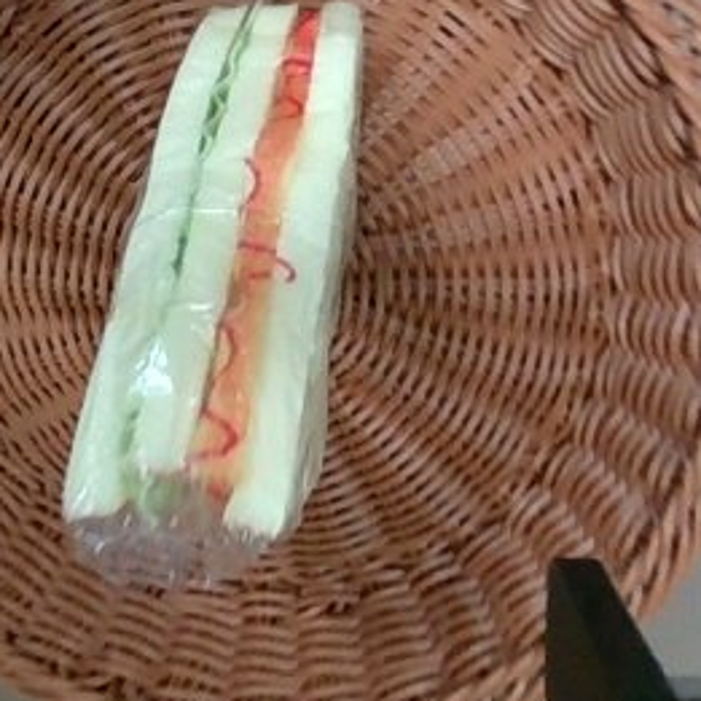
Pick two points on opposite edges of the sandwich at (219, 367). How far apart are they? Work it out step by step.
Physical size ≈ 15.6 cm
Edge pixels: (161, 585), (315, 9)
Size in the image = √((315 − 161)² + (585 − 9)²) = 596 px
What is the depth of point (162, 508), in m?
0.221
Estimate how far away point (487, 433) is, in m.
0.333
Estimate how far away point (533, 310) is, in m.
0.321
